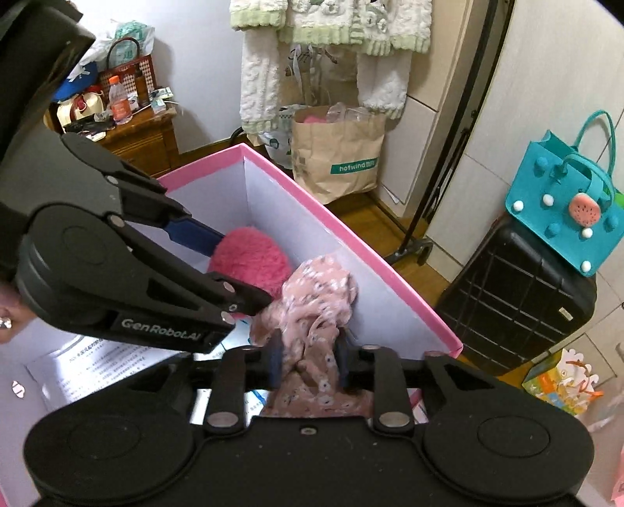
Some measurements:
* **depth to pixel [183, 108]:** 1.097 m.
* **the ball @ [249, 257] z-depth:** 0.179 m.
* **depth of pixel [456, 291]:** 0.751 m.
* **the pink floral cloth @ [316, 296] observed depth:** 0.146 m.
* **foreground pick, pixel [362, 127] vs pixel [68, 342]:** Pixel [68, 342].
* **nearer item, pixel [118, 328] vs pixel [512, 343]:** Pixel [118, 328].
